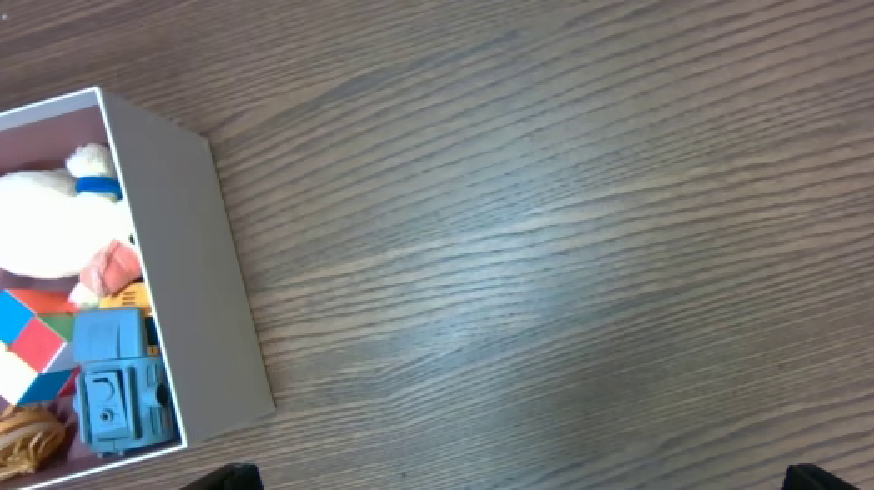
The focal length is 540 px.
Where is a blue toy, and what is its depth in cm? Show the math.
Location: (122, 384)
Edges: (106, 311), (131, 449)
Size in pixels = √((131 - 106)² + (449 - 311)²) = 140 px
Actual size ≈ 7.7 cm
Distance = focal length × actual size / size in pixels = 540 × 7.7 / 140 = 29.7 cm
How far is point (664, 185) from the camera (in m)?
0.349
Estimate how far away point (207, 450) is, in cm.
36.3
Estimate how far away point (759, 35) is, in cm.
34.7
